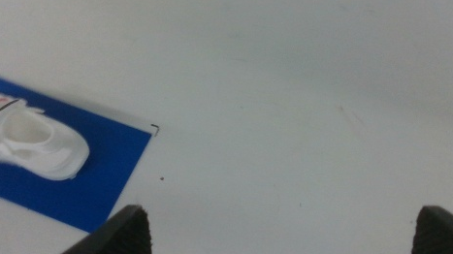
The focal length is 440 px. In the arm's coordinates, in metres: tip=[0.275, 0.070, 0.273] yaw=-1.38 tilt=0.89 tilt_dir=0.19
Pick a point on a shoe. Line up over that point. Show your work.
Shoe: at (16, 134)
Where the gripper would land: below the image
Gap right in the image ≈ -0.210 m
Gap up in the image ≈ 0.141 m
Image right, in the arm's axes = (cos(yaw), sin(yaw)) = (cos(-1.38), sin(-1.38)) = (0.190, -0.982)
Image up, in the arm's axes = (-sin(yaw), cos(yaw)) = (0.982, 0.190)
Move = gap right × image right + gap up × image up = -0.210 × (0.190, -0.982) + 0.141 × (0.982, 0.190) = (0.099, 0.233) m
New position = tip + move = (0.275, 0.070) + (0.099, 0.233) = (0.374, 0.303) m
Distance to move = √(0.099² + 0.233²) = 0.253 m
Lined up to begin with (within 0.02 m)? 0.253 ≥ 0.02, so no
